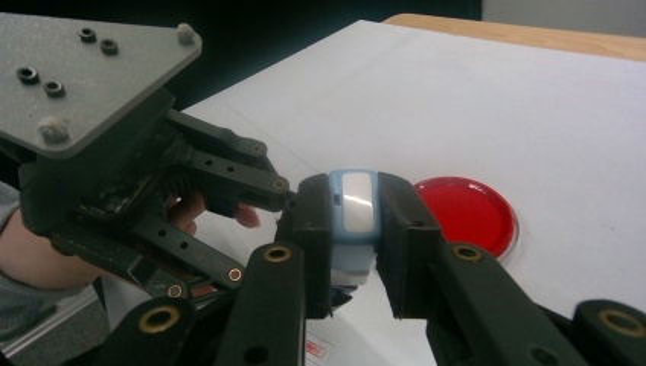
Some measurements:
The spot at column 207, row 141 sits 15.4 cm from the camera.
The spot at column 640, row 154 lies at roughly 23.6 cm from the camera.
The spot at column 491, row 160 has a depth from the camera of 26.6 cm.
Measured from the camera, the spot at column 211, row 157 is 15.1 cm away.
